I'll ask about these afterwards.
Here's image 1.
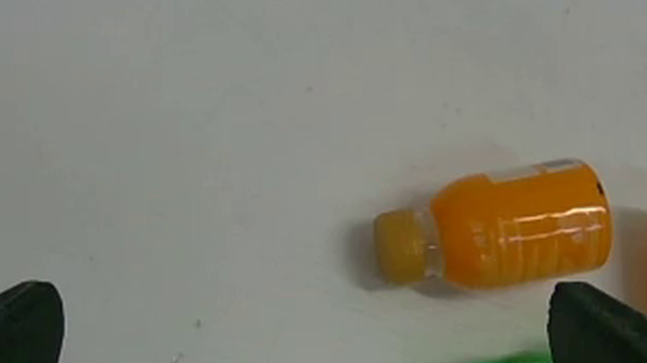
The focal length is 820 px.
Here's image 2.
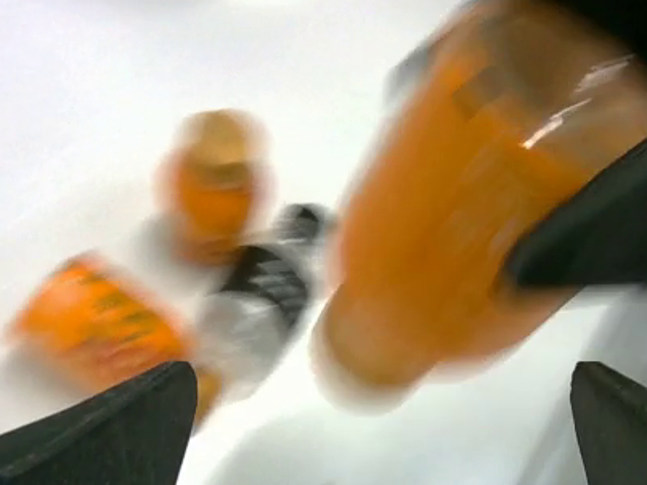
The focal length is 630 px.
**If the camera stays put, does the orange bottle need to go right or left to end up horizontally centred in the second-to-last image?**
Left.

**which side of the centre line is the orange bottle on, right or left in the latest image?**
Left.

